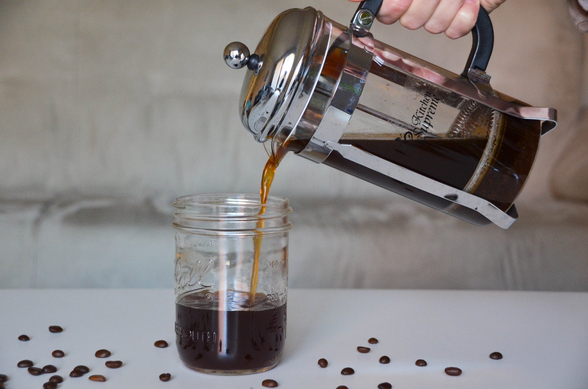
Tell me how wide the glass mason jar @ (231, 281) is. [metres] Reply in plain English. Measured across, the glass mason jar @ (231, 281) comes to 0.078 m.
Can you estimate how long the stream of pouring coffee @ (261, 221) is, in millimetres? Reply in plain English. Lengthwise, the stream of pouring coffee @ (261, 221) comes in at around 113 mm.
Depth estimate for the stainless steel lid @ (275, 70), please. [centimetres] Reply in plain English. From where the picture was taken, the stainless steel lid @ (275, 70) is about 54.6 cm away.
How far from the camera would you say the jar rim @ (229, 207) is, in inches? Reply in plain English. The depth of the jar rim @ (229, 207) is 24.4 in.
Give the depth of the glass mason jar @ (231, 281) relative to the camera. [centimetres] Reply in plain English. The depth of the glass mason jar @ (231, 281) is 60.1 cm.
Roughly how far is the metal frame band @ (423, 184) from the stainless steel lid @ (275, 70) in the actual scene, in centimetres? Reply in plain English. The Euclidean distance from the metal frame band @ (423, 184) to the stainless steel lid @ (275, 70) measures 12.8 cm.
